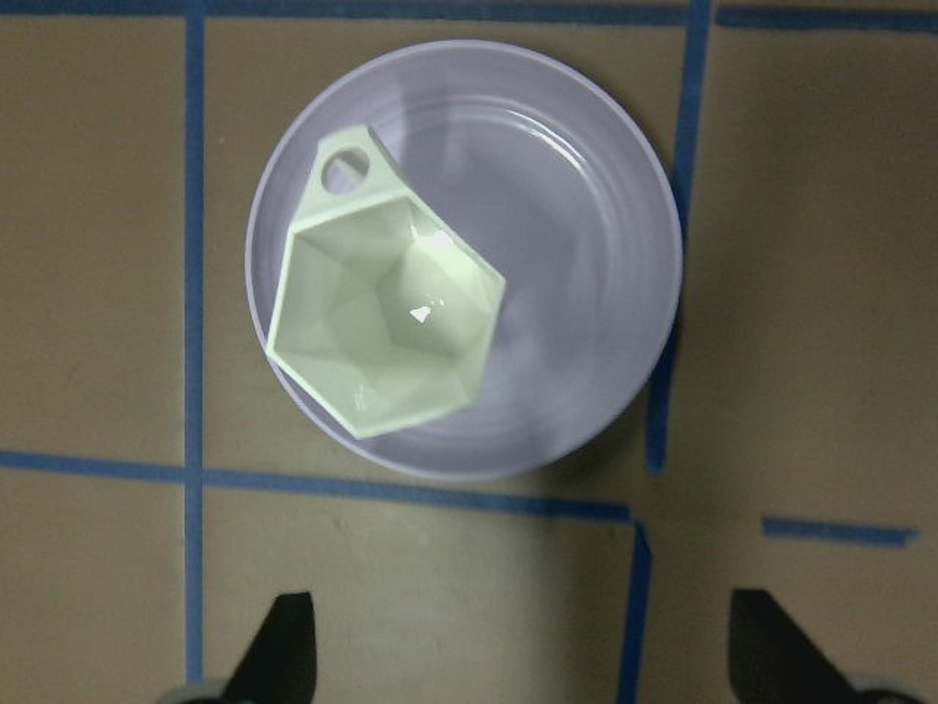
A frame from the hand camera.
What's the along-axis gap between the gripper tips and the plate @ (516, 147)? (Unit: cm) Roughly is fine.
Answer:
Looks like 17 cm.
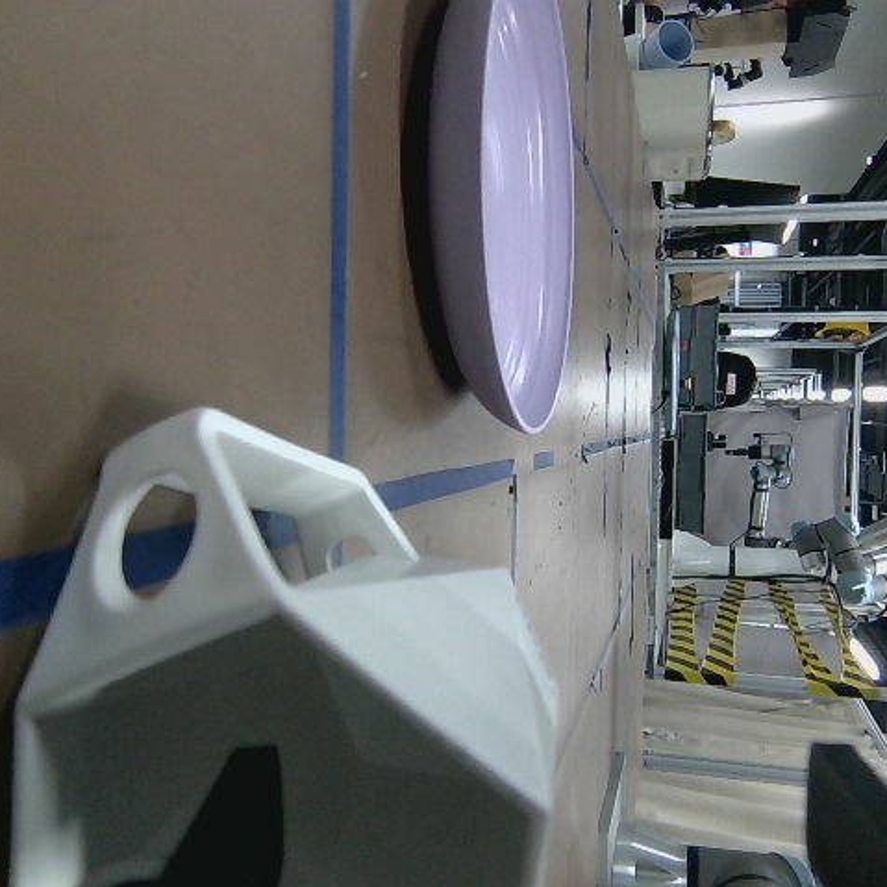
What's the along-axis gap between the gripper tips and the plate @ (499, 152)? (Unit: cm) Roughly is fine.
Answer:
Looks like 25 cm.
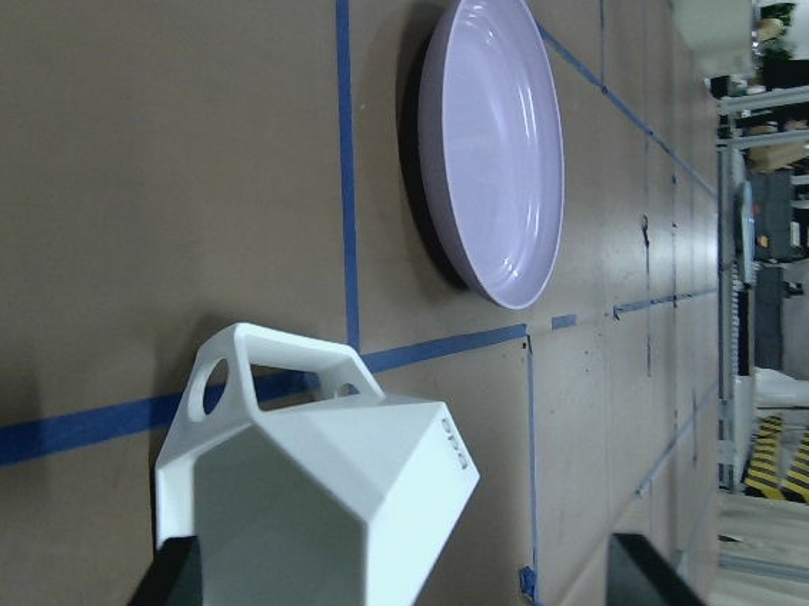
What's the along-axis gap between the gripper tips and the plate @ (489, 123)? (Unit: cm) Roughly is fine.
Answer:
Looks like 28 cm.
